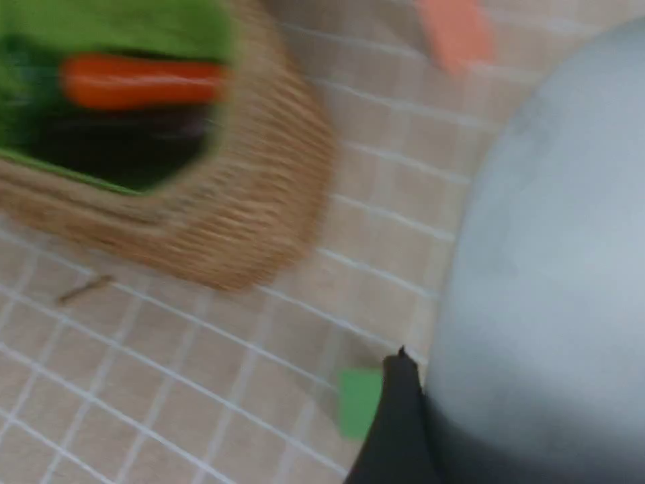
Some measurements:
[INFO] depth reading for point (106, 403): 17.1 in.
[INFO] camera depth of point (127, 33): 17.5 in.
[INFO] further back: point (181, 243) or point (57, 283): Point (57, 283).
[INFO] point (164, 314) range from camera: 17.6 in.
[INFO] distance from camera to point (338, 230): 17.0 in.
